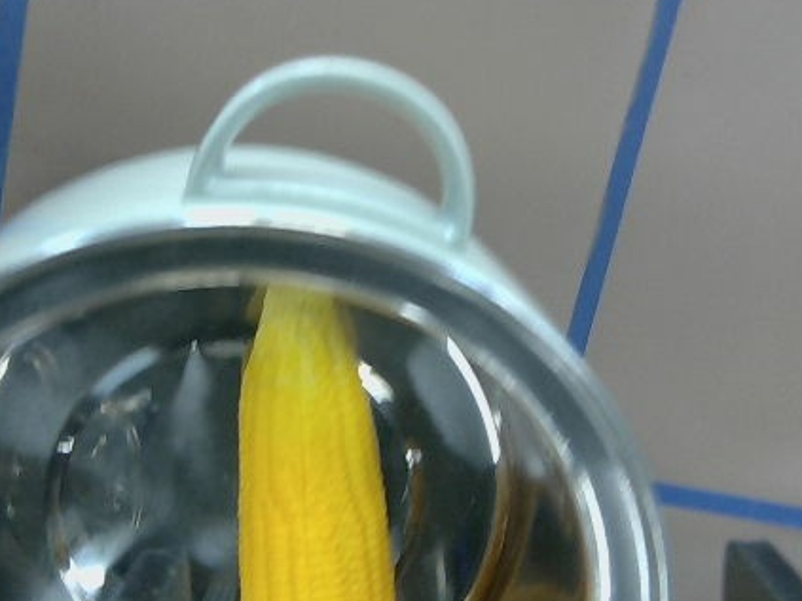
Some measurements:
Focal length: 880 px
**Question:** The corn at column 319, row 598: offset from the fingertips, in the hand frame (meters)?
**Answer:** Left 0.031 m, then down 0.057 m, then forward 0.098 m.

